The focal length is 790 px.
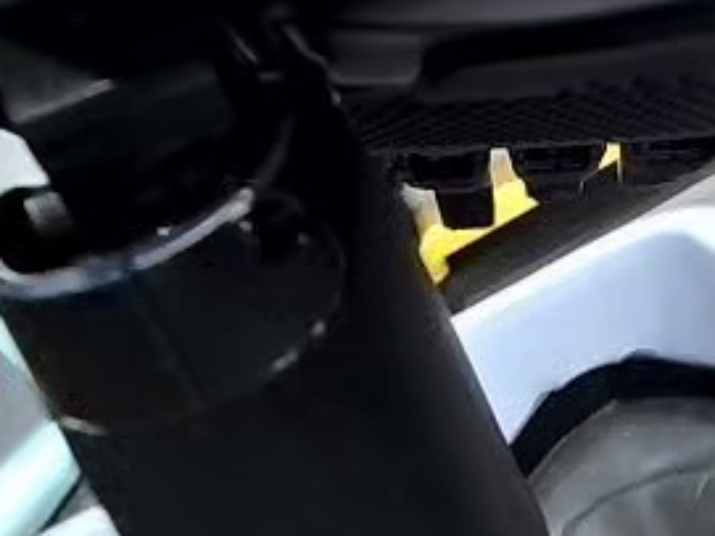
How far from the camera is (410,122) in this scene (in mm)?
63

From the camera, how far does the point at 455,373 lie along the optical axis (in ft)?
0.197

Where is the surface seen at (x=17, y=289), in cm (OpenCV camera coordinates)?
(-2.1, 0.1, 5.2)

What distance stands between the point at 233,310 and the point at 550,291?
0.299 m

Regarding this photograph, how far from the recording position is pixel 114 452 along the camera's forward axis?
0.179 ft

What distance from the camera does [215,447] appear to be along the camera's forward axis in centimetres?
5.3

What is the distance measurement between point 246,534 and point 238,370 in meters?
0.013

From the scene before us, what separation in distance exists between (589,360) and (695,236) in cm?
8.0

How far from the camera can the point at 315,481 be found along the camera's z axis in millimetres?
54

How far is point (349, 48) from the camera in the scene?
54 millimetres

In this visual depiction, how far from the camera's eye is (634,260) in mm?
319

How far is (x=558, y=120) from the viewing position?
0.063m

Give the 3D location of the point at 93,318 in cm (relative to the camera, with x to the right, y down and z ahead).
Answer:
(-1.6, 0.3, 5.1)

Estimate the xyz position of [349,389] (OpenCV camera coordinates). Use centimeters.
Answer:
(-0.1, 0.8, 5.3)

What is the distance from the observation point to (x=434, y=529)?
0.185 feet

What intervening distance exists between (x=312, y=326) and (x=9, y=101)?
0.024 m
